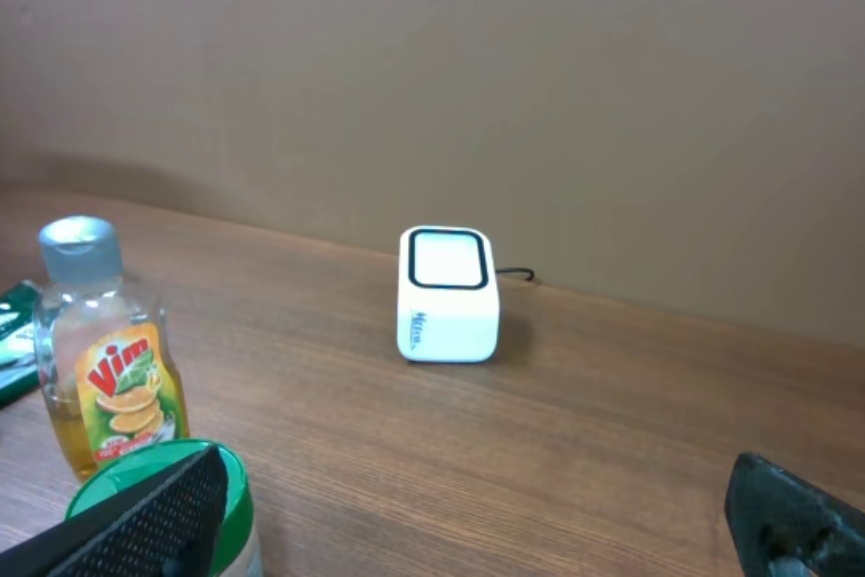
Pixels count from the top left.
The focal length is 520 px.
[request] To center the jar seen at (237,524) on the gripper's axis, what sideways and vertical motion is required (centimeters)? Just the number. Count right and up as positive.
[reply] -9.9, -10.7
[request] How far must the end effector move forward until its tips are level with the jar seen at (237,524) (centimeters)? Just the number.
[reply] 8.1
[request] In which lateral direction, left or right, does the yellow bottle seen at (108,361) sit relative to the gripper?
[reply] left
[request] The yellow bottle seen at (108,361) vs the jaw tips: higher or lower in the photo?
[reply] Higher
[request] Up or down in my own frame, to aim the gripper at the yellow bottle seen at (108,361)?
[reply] down
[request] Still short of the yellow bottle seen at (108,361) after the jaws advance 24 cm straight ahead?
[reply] No
